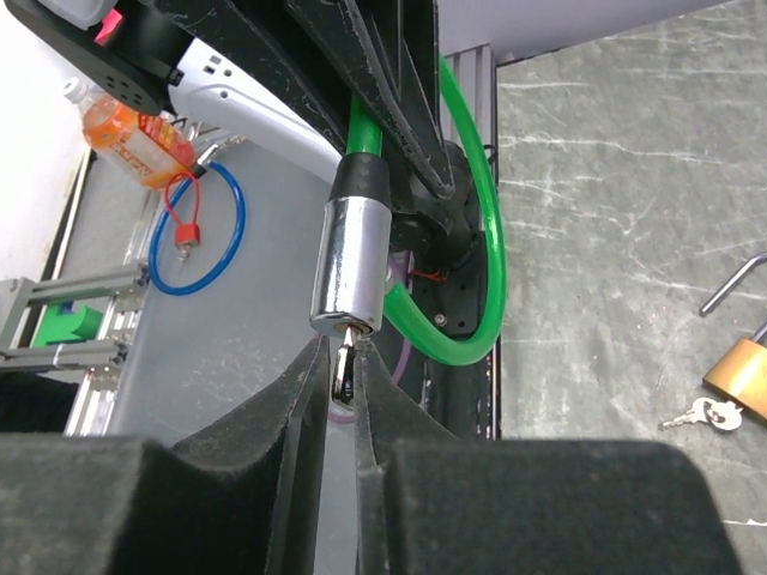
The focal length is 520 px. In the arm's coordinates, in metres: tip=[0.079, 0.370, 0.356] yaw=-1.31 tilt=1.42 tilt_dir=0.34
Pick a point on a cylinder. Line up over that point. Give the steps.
Cylinder: at (349, 290)
Where the gripper would land: (545, 503)
Error right in the image ≈ 0.006 m (measured parallel to the ground, though from here the point appears left of the landing spot)
Error up in the image ≈ 0.015 m
Image right, in the arm's axes = (cos(yaw), sin(yaw)) = (cos(-1.31), sin(-1.31)) = (0.258, -0.966)
Image up, in the arm's axes = (-sin(yaw), cos(yaw)) = (0.966, 0.258)
Move = error right × image right + error up × image up = 0.006 × (0.258, -0.966) + 0.015 × (0.966, 0.258) = (0.016, -0.002) m
Target = tip + move = (0.079, 0.370) + (0.016, -0.002) = (0.095, 0.368) m
Distance to move = √(0.016² + (-0.002)²) = 0.016 m
Already lined up (within 0.02 m)? 0.016 < 0.02, so yes
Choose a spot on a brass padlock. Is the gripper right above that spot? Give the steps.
Brass padlock: at (755, 376)
Where the gripper would land: (545, 503)
Error right in the image ≈ 0.164 m
Error up in the image ≈ 0.074 m
Image right, in the arm's axes = (cos(yaw), sin(yaw)) = (cos(-1.31), sin(-1.31)) = (0.258, -0.966)
Image up, in the arm's axes = (-sin(yaw), cos(yaw)) = (0.966, 0.258)
Move = error right × image right + error up × image up = 0.164 × (0.258, -0.966) + 0.074 × (0.966, 0.258) = (0.114, -0.139) m
Target = tip + move = (0.079, 0.370) + (0.114, -0.139) = (0.193, 0.231) m
Distance to move = √(0.114² + (-0.139)²) = 0.180 m
Lined up (within 0.02 m)? 0.180 ≥ 0.02, so no
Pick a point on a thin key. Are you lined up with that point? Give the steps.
Thin key: at (695, 416)
Where the gripper would land: (545, 503)
Error right in the image ≈ 0.120 m
Error up in the image ≈ 0.055 m
Image right, in the arm's axes = (cos(yaw), sin(yaw)) = (cos(-1.31), sin(-1.31)) = (0.258, -0.966)
Image up, in the arm's axes = (-sin(yaw), cos(yaw)) = (0.966, 0.258)
Move = error right × image right + error up × image up = 0.120 × (0.258, -0.966) + 0.055 × (0.966, 0.258) = (0.084, -0.102) m
Target = tip + move = (0.079, 0.370) + (0.084, -0.102) = (0.163, 0.268) m
Distance to move = √(0.084² + (-0.102)²) = 0.132 m
Lined up (within 0.02 m)? 0.132 ≥ 0.02, so no
